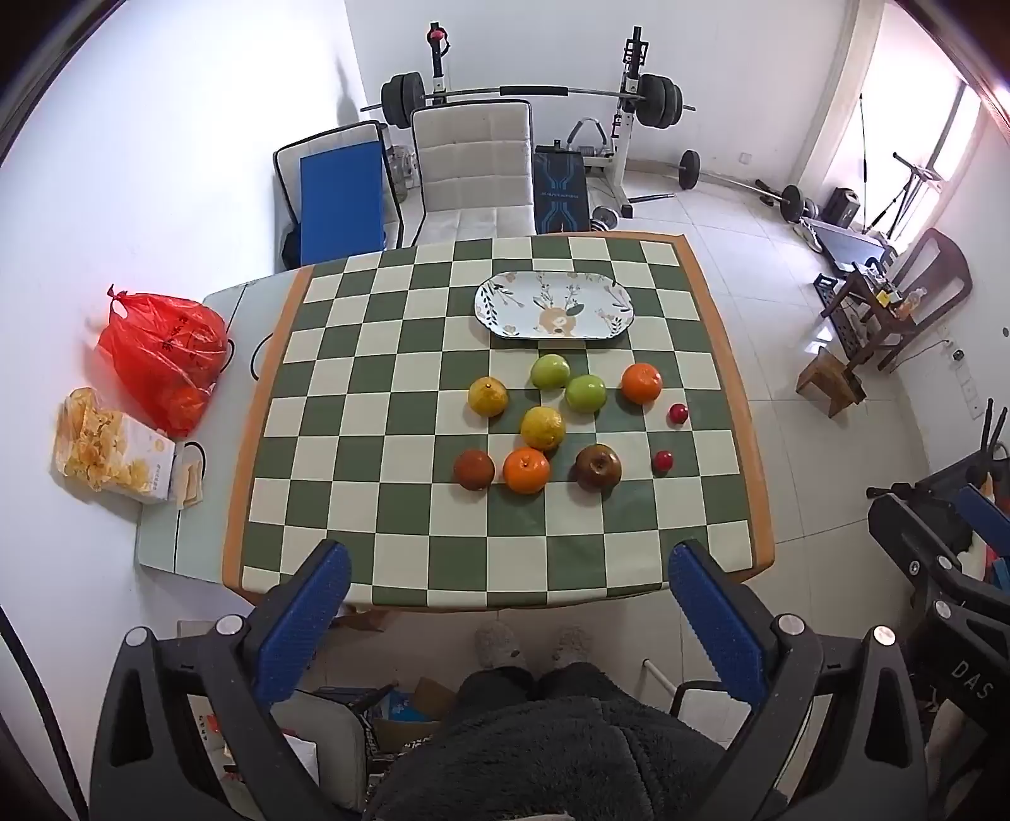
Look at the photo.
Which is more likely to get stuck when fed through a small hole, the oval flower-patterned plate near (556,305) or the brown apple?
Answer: The oval flower-patterned plate.
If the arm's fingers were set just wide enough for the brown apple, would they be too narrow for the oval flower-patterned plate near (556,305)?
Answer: Yes.
